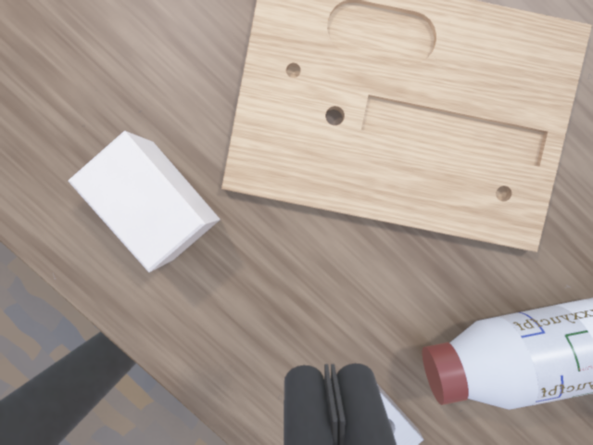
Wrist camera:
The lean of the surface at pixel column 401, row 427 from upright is 90°.
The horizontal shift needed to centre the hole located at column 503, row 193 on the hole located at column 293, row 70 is 14 cm.
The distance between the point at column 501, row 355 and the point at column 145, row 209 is 19 cm.
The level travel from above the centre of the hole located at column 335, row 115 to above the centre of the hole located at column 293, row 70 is 3 cm.
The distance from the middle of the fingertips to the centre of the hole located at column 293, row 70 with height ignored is 12 cm.
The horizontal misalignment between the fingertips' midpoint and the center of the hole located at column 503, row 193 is 12 cm.
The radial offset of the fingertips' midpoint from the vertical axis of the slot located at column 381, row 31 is 15 cm.
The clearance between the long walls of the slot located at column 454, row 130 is 2 cm.
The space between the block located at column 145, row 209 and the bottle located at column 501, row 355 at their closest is 13 cm.
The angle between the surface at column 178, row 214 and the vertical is 90°.
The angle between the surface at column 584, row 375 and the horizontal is 8°.
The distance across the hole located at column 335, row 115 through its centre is 1 cm.
